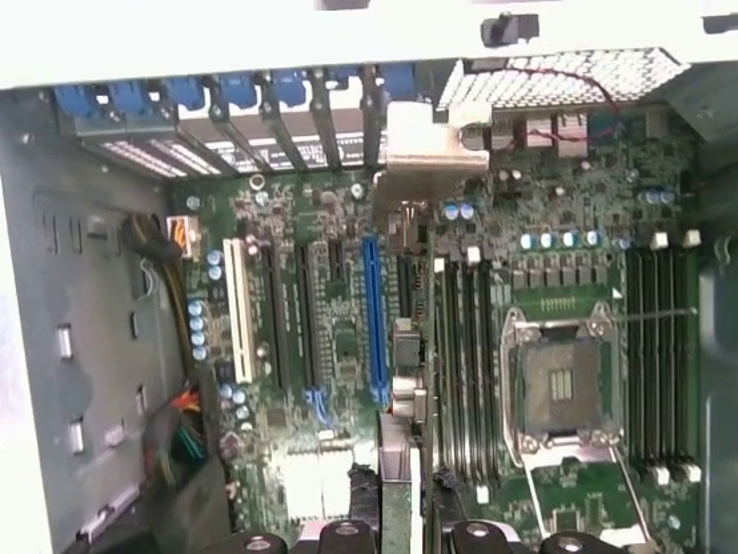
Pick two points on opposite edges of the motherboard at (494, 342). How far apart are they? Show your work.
Physical span ≈ 31.6 cm
Edge pixels: (193, 349), (695, 339)
Apparent span = √((695 − 193)² + (349 − 339)²) = 502 px
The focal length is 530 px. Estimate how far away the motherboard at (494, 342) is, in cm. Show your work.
Depth = focal length × physical span ÷ apparent span = 530 × 31.6 ÷ 502 = 33.4 cm
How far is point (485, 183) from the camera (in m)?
0.320
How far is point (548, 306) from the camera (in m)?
0.330
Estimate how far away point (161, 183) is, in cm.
30.8
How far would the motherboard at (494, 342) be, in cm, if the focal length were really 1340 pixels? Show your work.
Depth = focal length × physical span ÷ apparent span = 1340 × 31.6 ÷ 502 = 84.4 cm
